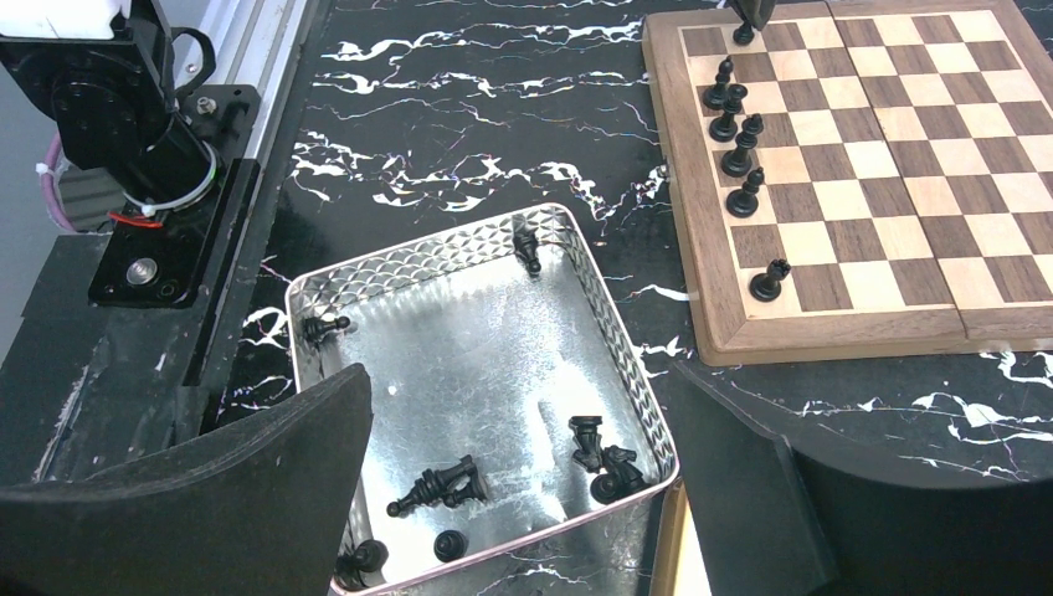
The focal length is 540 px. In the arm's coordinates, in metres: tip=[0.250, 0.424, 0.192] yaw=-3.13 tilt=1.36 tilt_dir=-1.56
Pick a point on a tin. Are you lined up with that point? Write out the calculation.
Tin: at (497, 360)
Going straight down, the gripper lands at: (525, 478)
Offset right in the picture ≈ -0.016 m
Offset up in the picture ≈ 0.069 m
Picture right, in the arm's axes = (cos(yaw), sin(yaw)) = (cos(-3.13), sin(-3.13)) = (-1.000, -0.012)
Picture up, in the arm's axes = (-sin(yaw), cos(yaw)) = (0.012, -1.000)
Move = offset right · picture right + offset up · picture up = -0.016 · (-1.000, -0.012) + 0.069 · (0.012, -1.000) = (0.017, -0.069) m
Target = tip + move = (0.250, 0.424) + (0.017, -0.069) = (0.267, 0.355) m
Length of the move = √(0.017² + (-0.069)²) = 0.071 m
Lined up (within 0.02 m)? 0.071 ≥ 0.02, so no
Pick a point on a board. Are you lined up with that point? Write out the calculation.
Board: at (857, 329)
Going straight down, the gripper lands at: (525, 478)
Offset right in the picture ≈ 0.190 m
Offset up in the picture ≈ 0.073 m
Picture right, in the arm's axes = (cos(yaw), sin(yaw)) = (cos(-3.13), sin(-3.13)) = (-1.000, -0.012)
Picture up, in the arm's axes = (-sin(yaw), cos(yaw)) = (0.012, -1.000)
Move = offset right · picture right + offset up · picture up = 0.190 · (-1.000, -0.012) + 0.073 · (0.012, -1.000) = (-0.189, -0.075) m
Target = tip + move = (0.250, 0.424) + (-0.189, -0.075) = (0.061, 0.349) m
Length of the move = √((-0.189)² + (-0.075)²) = 0.203 m
Lined up (within 0.02 m)? 0.203 ≥ 0.02, so no
